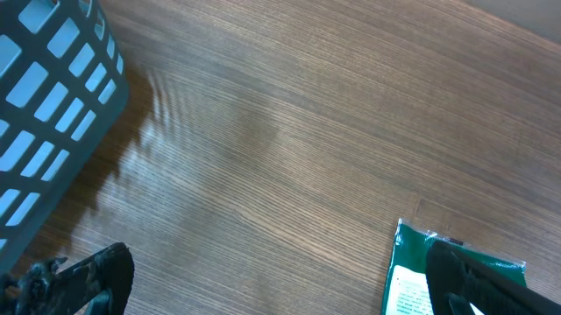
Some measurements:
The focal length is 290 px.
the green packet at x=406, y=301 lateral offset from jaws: Right 115 millimeters
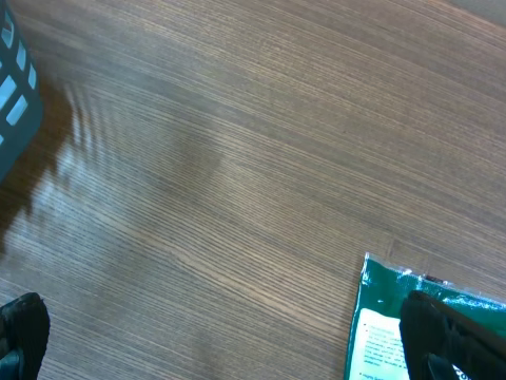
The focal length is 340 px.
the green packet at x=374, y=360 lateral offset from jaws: Right 113 millimeters
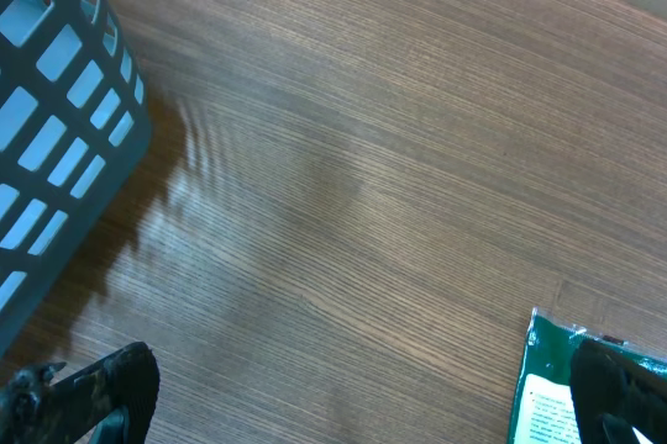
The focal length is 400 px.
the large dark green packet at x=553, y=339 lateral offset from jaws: Right 130 millimeters
